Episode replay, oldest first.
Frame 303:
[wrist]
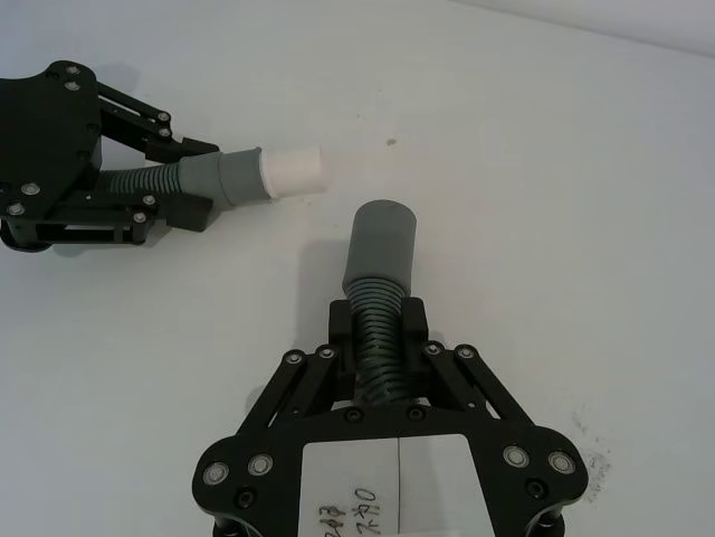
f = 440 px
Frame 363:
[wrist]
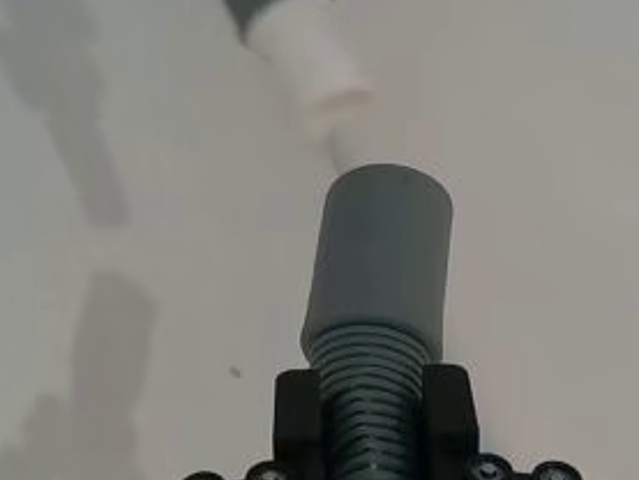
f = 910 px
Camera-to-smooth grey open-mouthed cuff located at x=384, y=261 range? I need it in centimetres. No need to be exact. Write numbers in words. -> seventeen centimetres
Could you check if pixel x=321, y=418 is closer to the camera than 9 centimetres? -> no
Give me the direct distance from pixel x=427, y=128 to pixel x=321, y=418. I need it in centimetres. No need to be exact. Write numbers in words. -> twenty-eight centimetres
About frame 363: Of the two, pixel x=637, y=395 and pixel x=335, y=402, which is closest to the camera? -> pixel x=335, y=402
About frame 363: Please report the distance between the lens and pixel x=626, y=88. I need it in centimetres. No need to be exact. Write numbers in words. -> forty-one centimetres
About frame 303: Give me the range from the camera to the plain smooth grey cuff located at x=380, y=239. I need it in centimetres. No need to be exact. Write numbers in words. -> seventeen centimetres
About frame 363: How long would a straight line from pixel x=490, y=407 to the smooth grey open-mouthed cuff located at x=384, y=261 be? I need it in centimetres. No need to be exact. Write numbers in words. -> twenty-five centimetres
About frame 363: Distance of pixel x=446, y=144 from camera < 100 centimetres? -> yes
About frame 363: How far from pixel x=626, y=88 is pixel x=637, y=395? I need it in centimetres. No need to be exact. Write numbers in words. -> fourteen centimetres
